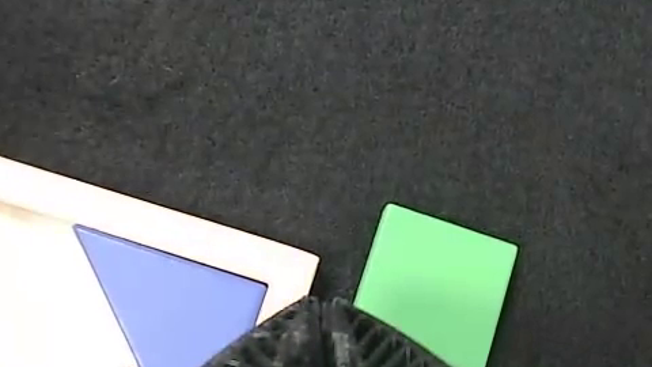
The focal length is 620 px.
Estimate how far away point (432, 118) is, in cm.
16.8
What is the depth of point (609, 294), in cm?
16.6
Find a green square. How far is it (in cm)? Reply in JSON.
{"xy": [436, 277], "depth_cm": 15.4}
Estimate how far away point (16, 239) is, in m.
0.151
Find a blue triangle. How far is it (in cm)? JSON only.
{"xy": [179, 309], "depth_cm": 14.9}
